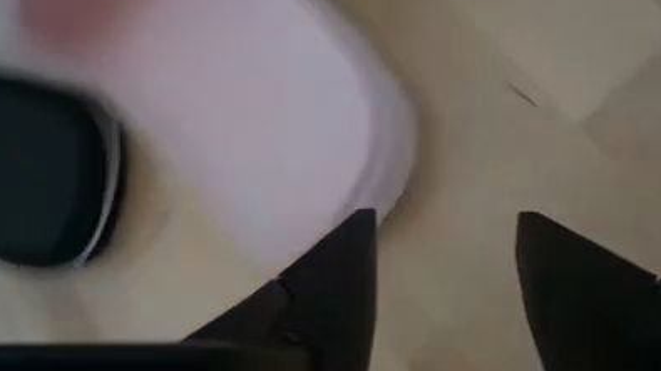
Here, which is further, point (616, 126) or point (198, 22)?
point (198, 22)

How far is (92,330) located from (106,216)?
0.05 meters

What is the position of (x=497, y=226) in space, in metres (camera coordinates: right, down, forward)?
(0.052, 0.013, 0.166)

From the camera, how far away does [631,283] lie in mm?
69

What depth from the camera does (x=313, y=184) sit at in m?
0.17

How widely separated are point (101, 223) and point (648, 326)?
0.767 feet

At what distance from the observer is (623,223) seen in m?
0.15

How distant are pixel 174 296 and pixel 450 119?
0.446 feet

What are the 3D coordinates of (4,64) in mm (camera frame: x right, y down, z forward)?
(-172, -65, 305)

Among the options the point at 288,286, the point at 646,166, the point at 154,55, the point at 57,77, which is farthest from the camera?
the point at 57,77

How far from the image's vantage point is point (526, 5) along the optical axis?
16.2cm

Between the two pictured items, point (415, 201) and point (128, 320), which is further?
point (128, 320)

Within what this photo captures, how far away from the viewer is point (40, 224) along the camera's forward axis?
0.831ft

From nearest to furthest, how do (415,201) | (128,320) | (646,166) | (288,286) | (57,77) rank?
(288,286)
(646,166)
(415,201)
(128,320)
(57,77)

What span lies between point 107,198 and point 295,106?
0.12 meters

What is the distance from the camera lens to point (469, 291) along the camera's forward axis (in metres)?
0.17

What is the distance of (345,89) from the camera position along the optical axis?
0.549 ft

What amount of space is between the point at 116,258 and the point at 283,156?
11.8 centimetres

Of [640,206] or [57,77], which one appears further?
[57,77]

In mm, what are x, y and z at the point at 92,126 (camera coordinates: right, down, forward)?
(-105, -27, 254)

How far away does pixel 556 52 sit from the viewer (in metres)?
0.16

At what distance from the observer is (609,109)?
0.490ft

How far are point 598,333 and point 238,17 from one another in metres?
0.16
